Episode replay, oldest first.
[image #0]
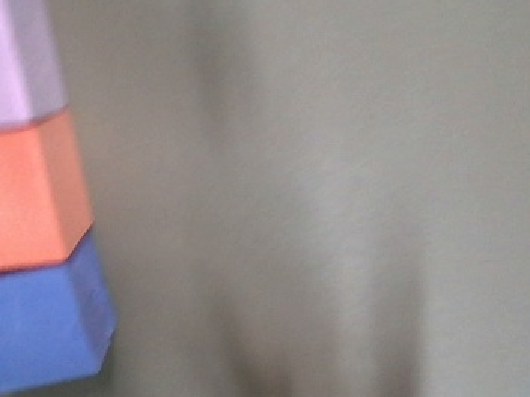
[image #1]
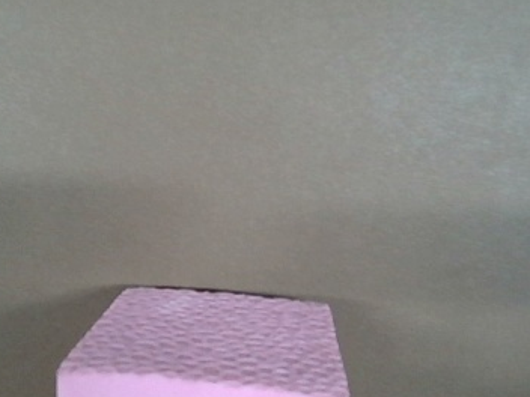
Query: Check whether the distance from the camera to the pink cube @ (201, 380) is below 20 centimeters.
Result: yes
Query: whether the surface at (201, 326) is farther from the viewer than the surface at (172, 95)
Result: no
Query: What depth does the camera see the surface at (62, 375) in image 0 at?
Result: 27.3 centimeters
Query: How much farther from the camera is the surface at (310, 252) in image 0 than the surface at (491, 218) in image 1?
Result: 13.8 centimeters
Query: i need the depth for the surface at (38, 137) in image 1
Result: 17.3 centimeters
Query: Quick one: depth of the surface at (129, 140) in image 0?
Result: 30.3 centimeters
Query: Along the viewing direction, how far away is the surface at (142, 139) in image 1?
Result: 17.6 centimeters
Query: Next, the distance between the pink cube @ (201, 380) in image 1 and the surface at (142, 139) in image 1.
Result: 8.6 centimeters
